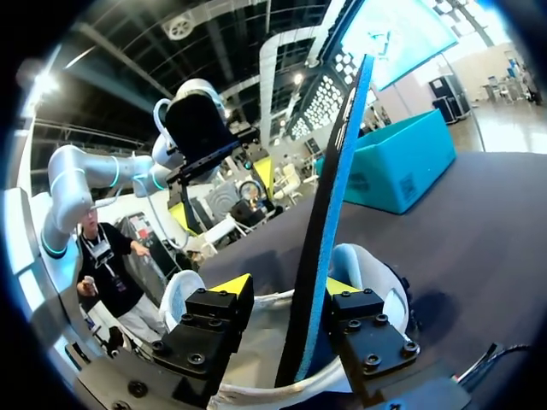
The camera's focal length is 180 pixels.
**Question:** how far the surface at column 230, row 214 from the surface at column 237, row 91
(in feet) Answer in JSON.
**Answer:** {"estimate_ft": 17.2}

**Question:** Q: distance between the surface at column 320, row 66 and the surface at column 237, row 191? (in feet) Answer in JSON.
**Answer:** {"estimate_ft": 21.7}

**Question:** How much more depth does the surface at column 320, row 66 have than the surface at column 182, row 179? (in feet) Answer in JSON.
**Answer:** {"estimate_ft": 17.8}

**Question:** Would you say the surface at column 306, row 114 or the surface at column 230, row 214 is farther from the camera? Answer in JSON.
**Answer:** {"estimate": "surface at column 306, row 114"}

